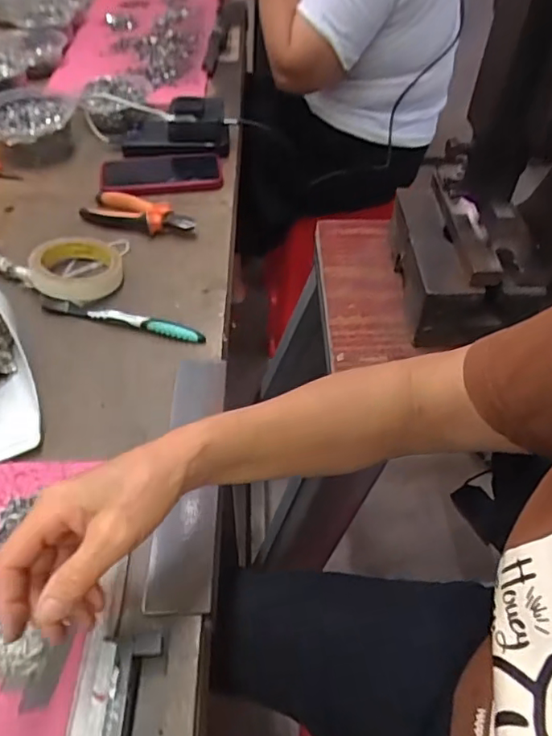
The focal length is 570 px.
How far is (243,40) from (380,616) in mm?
1147

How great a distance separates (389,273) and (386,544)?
664 mm

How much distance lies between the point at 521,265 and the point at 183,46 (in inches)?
34.38

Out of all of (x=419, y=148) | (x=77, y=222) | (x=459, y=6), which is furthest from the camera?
(x=419, y=148)

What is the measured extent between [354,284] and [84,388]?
1.164 feet

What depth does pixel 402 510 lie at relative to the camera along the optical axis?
118.7 cm

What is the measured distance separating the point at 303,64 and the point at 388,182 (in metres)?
0.288

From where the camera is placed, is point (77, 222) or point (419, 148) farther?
point (419, 148)

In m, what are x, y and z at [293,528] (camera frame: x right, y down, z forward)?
(0.025, 0.232, 0.809)

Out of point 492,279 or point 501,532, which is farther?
point 501,532

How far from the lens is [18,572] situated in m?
0.324

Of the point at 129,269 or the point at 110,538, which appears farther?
the point at 129,269

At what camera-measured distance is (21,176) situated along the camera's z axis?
2.650 ft

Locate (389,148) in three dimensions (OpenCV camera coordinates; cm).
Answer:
(21.8, -41.9, 109.3)

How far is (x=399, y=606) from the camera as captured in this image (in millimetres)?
572

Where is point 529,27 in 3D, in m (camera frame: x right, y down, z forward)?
(0.209, -0.280, 0.472)

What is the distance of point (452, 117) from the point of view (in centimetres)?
115.4

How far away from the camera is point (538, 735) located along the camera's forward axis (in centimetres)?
28.8

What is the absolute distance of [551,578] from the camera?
1.034 feet

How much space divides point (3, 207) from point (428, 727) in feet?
2.498

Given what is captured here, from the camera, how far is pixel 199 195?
786 millimetres

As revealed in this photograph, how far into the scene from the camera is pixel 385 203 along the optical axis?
1229mm

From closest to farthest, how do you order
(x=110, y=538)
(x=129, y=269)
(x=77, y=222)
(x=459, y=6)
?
(x=110, y=538) → (x=129, y=269) → (x=77, y=222) → (x=459, y=6)
